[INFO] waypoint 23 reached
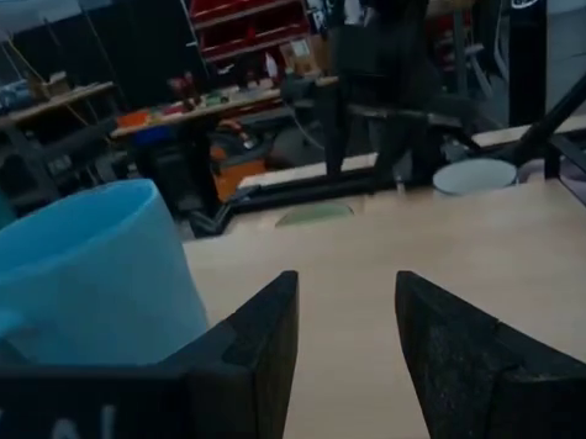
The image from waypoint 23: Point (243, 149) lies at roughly 2543 mm from the camera.
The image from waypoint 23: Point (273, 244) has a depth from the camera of 314 mm.
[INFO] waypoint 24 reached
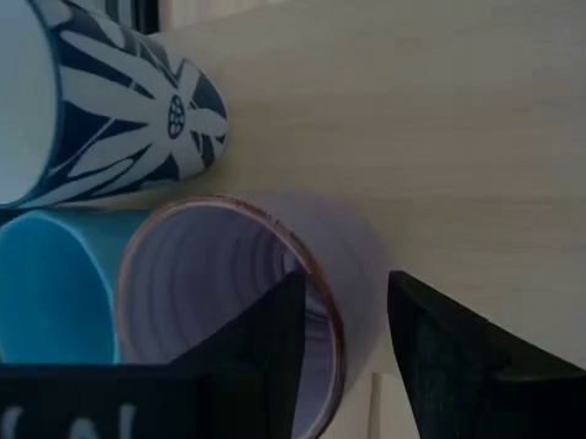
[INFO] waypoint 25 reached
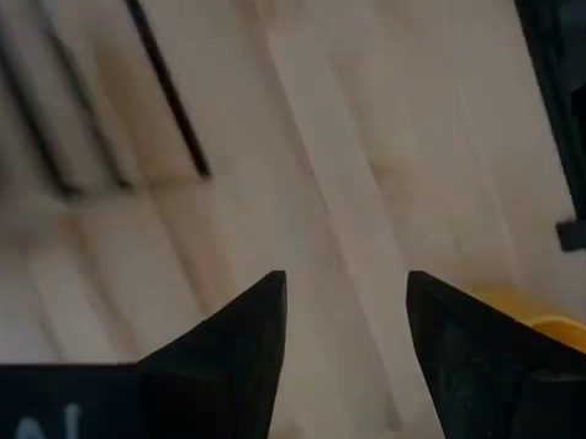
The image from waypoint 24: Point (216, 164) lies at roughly 233 mm from the camera.
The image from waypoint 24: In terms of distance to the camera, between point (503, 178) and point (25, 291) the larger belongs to point (25, 291).
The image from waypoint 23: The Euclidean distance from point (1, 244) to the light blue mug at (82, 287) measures 74 mm.
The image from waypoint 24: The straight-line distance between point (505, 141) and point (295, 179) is 102 mm.
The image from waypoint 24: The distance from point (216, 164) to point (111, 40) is 87 mm.
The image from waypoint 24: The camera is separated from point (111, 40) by 159 mm.
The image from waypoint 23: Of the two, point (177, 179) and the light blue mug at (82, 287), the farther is point (177, 179).
